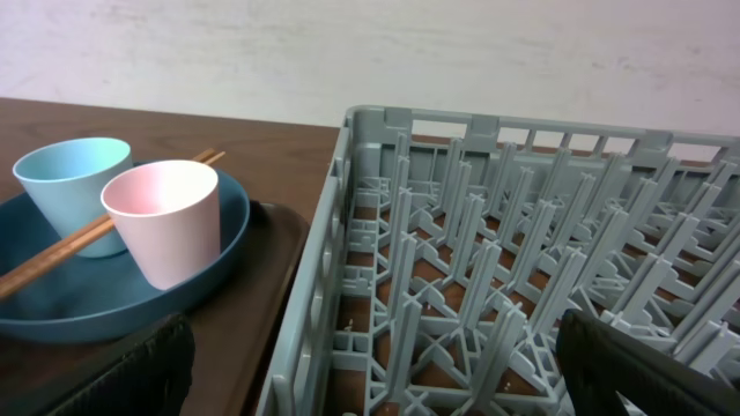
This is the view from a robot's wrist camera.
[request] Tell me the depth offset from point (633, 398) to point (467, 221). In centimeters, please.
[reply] 21.5 cm.
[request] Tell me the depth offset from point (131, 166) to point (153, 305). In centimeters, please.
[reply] -6.6 cm.
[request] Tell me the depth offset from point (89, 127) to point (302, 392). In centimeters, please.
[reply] -38.4 cm.
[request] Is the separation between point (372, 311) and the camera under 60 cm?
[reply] Yes.
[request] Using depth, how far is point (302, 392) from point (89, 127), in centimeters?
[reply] 57.5 cm.
